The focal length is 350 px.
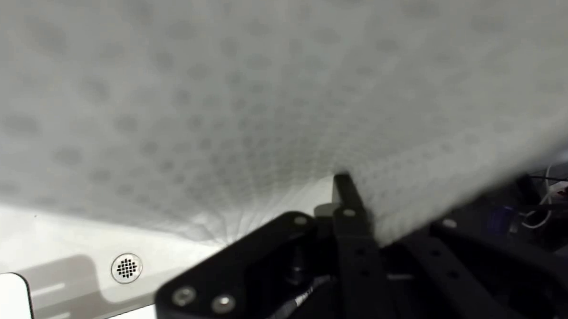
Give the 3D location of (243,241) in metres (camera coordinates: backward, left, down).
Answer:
(-0.108, 0.013, 0.026)

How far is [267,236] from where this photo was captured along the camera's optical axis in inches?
4.35

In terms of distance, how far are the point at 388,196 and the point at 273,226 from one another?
4.7 centimetres

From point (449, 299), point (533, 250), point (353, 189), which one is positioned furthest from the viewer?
point (353, 189)

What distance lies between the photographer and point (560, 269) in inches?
3.78

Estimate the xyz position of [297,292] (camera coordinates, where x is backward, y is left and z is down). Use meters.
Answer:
(-0.119, -0.005, 0.046)

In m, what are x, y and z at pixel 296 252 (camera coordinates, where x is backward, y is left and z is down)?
(-0.117, -0.004, 0.031)

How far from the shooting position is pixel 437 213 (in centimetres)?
12.3

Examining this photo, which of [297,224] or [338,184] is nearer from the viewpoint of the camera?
[297,224]

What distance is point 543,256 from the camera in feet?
0.337

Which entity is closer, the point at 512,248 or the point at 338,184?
the point at 512,248

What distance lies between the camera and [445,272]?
0.088 m

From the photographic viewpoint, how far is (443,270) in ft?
0.291

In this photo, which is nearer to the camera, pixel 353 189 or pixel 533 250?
pixel 533 250

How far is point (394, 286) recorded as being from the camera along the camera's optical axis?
3.62 inches

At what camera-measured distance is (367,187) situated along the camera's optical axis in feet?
0.488

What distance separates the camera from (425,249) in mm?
98

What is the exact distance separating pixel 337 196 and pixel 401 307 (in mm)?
70

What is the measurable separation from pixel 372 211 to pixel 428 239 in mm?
31

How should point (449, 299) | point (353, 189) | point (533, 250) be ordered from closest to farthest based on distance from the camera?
point (449, 299)
point (533, 250)
point (353, 189)

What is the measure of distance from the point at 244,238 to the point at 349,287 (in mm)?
38

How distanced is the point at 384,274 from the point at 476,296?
21 mm
